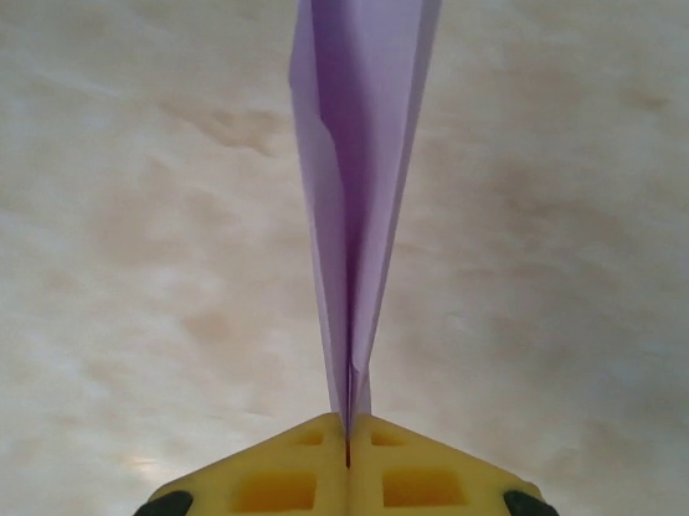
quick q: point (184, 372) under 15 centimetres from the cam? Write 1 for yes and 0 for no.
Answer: 0
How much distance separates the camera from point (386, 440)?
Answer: 8.1 centimetres
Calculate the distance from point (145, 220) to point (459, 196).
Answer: 17.7 centimetres
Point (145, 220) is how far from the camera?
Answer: 28.0 centimetres
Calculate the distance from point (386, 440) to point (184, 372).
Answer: 20.0 centimetres
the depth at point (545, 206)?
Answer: 24.7 centimetres
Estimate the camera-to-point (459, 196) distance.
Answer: 25.5 centimetres
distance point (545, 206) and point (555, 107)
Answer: 5.6 centimetres
